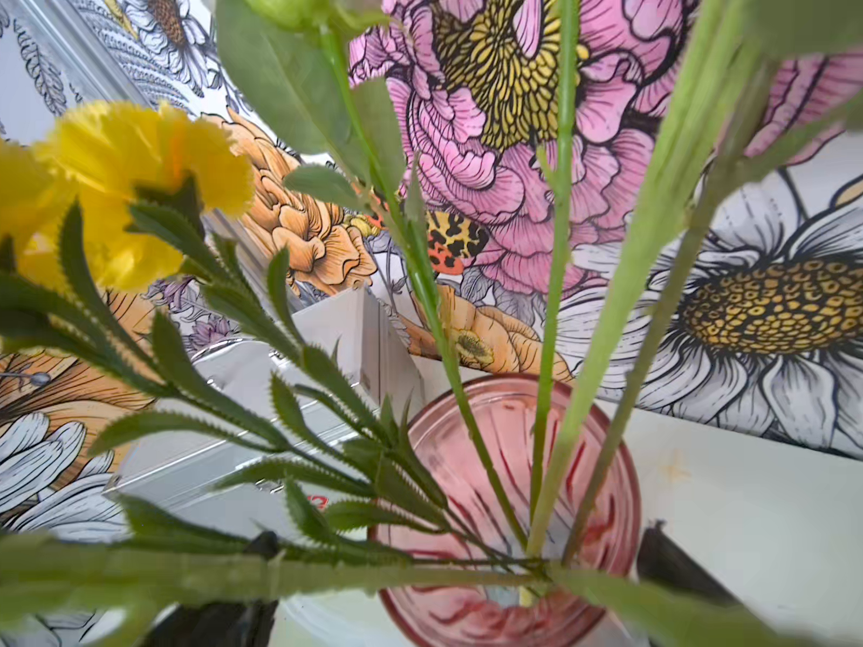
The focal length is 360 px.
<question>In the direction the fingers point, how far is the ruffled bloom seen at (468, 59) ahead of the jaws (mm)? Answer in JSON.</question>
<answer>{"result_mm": 213}</answer>
